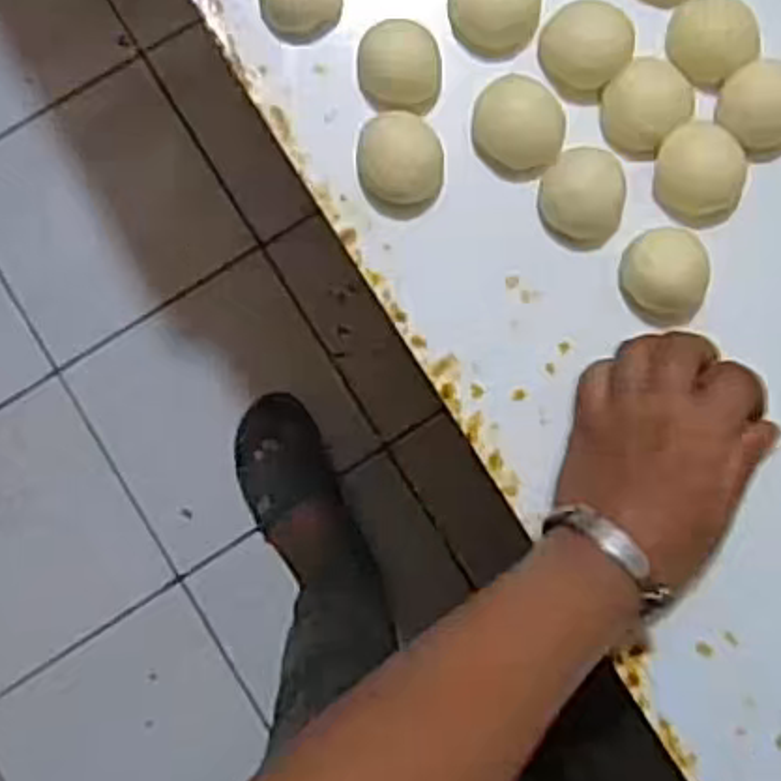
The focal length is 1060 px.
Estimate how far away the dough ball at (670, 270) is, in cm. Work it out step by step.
Endpoints: (664, 226), (664, 328)
True size ≈ 5.4 cm
Size in pixels = 328 - 226 = 102 px
Distance = focal length · true size / size in pixels = 1060 · 5.4 / 102 = 56.1 cm
